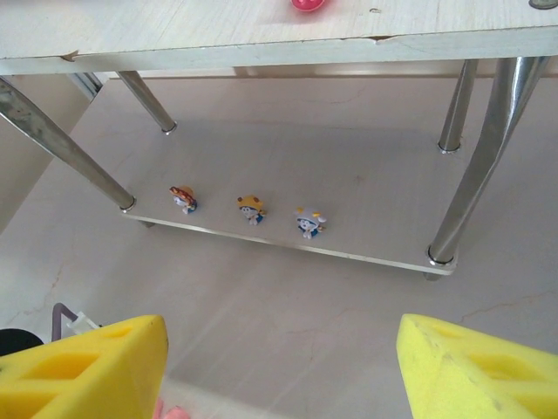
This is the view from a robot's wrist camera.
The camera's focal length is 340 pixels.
Measure the width of the small figurine at 250,205 from the image. In millimetres, please. A rough figure will do. Spell it out.
Twenty-eight millimetres.
